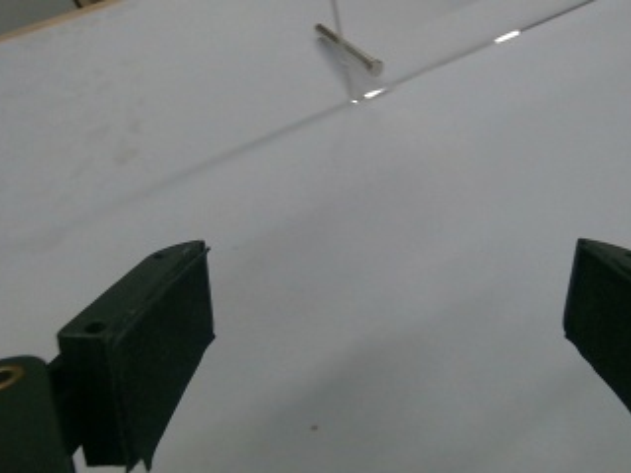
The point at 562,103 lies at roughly 19.5 centimeters from the camera.
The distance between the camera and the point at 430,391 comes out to 13.1 centimeters.
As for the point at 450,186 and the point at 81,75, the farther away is the point at 81,75.
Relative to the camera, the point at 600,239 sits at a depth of 15.1 centimeters.
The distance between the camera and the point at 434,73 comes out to 22.1 centimeters.
